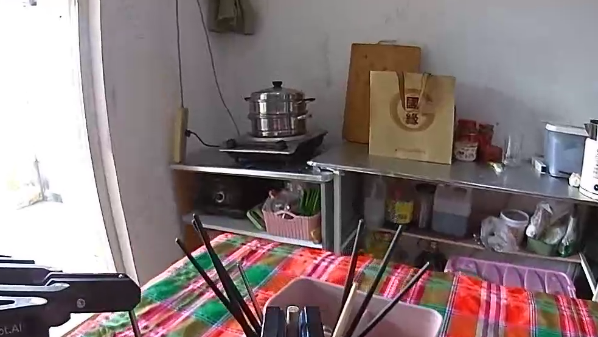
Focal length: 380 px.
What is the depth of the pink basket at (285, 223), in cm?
152.7
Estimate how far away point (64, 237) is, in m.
2.607
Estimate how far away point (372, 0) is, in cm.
139.3
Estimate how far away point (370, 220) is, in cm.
160.0
